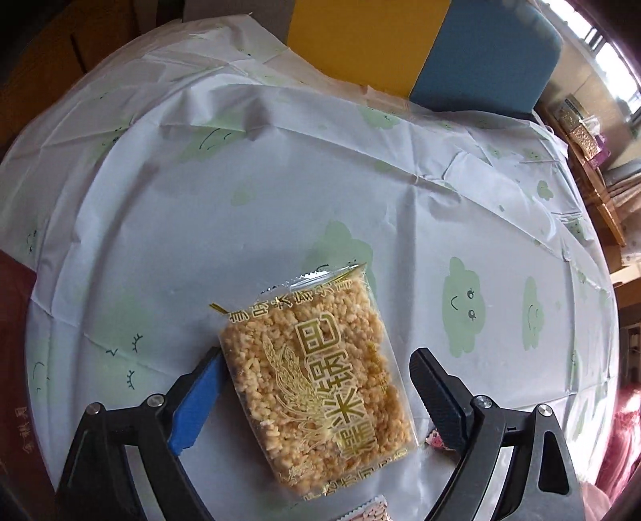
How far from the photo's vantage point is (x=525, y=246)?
182 mm

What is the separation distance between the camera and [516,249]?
0.584 feet

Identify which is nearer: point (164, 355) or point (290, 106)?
point (164, 355)

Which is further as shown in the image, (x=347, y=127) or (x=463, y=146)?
(x=463, y=146)

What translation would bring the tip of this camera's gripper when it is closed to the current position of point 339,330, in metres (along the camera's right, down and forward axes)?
(0.009, -0.012, -0.021)

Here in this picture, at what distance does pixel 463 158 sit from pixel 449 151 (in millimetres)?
19

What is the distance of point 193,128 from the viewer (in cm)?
14.7

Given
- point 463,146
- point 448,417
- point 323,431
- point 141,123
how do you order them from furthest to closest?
1. point 463,146
2. point 141,123
3. point 323,431
4. point 448,417

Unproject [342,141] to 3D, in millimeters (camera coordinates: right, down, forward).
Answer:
(18, -104, 165)

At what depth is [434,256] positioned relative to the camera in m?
0.155

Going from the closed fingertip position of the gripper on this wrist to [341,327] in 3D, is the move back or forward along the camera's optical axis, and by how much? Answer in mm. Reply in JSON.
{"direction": "back", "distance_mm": 21}

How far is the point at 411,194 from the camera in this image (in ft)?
0.542

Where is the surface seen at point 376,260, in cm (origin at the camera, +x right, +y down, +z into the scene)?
(3.5, -1.2, 14.6)

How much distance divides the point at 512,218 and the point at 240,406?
0.920ft

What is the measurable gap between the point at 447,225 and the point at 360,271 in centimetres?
9.5

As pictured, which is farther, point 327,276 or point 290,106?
point 290,106

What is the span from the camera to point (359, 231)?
14.9 cm

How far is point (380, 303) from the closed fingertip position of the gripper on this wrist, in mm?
42

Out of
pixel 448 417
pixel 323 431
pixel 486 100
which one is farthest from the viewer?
pixel 486 100

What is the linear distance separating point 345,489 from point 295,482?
43 millimetres

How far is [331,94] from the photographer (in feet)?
1.474

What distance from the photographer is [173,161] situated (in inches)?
5.44

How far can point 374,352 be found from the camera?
109 millimetres

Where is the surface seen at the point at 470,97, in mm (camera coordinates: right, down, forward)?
(433, -519, 452)

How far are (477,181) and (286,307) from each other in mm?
216

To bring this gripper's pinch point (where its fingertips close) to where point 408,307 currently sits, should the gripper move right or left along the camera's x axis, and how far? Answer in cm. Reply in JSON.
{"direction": "right", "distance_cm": 5.4}

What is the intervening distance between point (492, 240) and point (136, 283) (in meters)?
0.265
